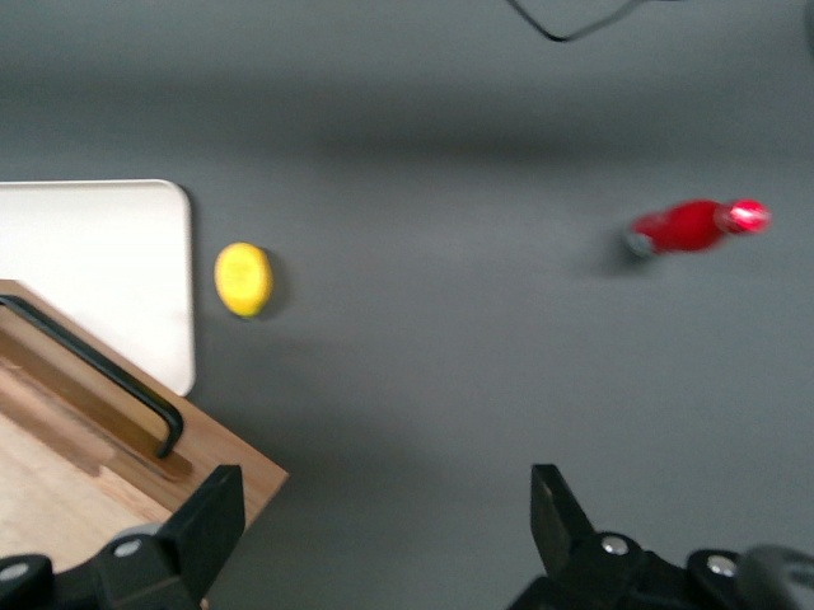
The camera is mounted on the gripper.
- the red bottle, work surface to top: 18.6 cm
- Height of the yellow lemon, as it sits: 4.2 cm
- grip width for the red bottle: 4.8 cm
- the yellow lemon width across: 6.3 cm
